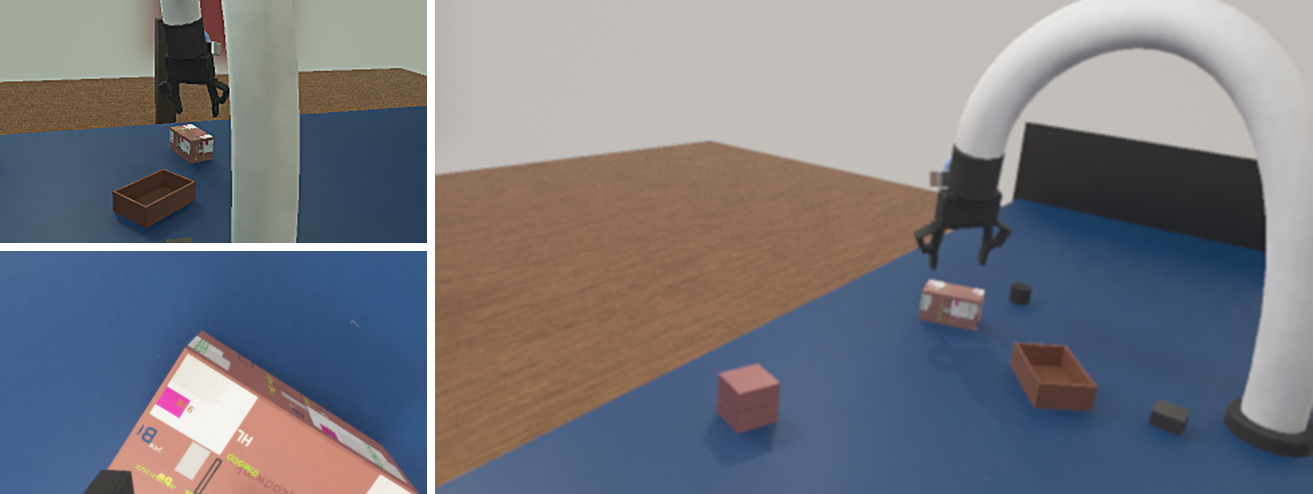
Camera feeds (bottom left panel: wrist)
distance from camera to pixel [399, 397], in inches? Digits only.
6.8
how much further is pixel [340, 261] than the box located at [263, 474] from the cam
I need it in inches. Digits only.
1.2
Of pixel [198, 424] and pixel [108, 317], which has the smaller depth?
pixel [198, 424]
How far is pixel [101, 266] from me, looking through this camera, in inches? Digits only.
6.8
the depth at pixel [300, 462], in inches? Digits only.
5.3
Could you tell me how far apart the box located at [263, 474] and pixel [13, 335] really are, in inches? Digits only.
4.0
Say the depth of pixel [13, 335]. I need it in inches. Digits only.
7.1
